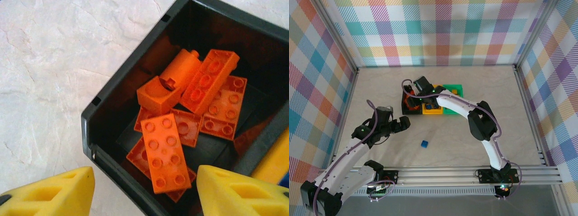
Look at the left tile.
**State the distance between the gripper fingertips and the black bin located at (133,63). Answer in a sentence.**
I'd put it at 3.4 inches.

